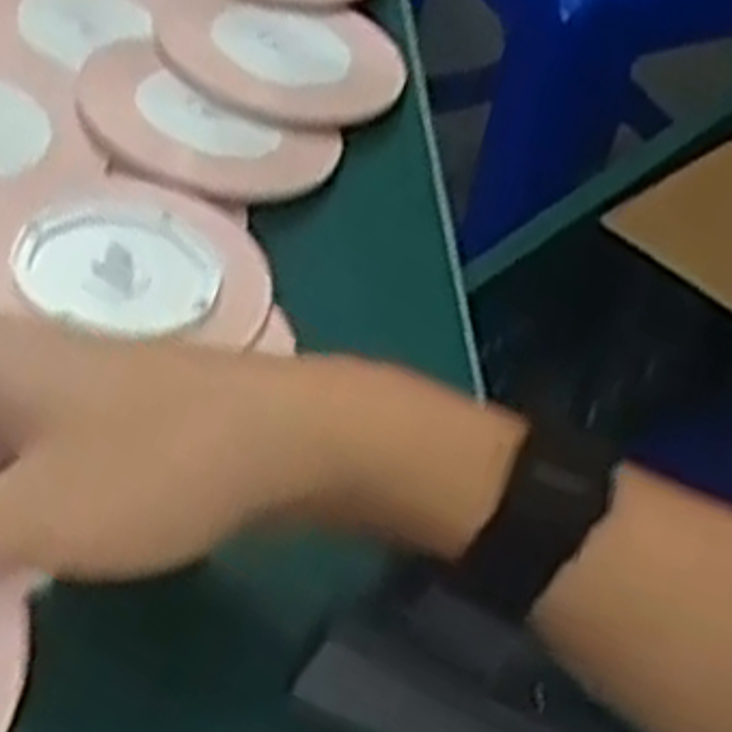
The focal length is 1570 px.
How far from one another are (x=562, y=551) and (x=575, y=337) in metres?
0.794

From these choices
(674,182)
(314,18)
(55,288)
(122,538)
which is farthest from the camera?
(674,182)

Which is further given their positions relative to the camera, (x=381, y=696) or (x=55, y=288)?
(x=55, y=288)

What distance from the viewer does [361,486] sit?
37.3 cm

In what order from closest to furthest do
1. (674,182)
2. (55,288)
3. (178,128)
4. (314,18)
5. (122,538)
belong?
1. (122,538)
2. (55,288)
3. (178,128)
4. (314,18)
5. (674,182)

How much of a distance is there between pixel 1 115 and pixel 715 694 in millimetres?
327

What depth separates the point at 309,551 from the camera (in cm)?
44.0

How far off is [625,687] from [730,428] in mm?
938

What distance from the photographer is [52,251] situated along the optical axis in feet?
1.694

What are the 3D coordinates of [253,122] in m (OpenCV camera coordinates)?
(-0.043, -0.092, 0.595)

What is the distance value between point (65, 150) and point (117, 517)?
226 mm

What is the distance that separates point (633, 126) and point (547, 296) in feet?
1.738

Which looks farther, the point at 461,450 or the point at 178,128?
the point at 178,128

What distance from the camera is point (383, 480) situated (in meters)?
0.372

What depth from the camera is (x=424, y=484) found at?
37.5 cm

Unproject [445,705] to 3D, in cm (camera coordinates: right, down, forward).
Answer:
(1.9, 8.3, 38.1)

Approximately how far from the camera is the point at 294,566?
17.41 inches

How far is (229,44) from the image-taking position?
2.029 feet

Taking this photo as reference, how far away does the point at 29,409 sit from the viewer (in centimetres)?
36.9

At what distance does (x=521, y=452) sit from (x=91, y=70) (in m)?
0.276

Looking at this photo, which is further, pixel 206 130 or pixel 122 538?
pixel 206 130

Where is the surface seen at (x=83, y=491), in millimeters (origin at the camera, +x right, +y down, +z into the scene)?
(-66, 29, 364)

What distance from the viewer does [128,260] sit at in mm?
513
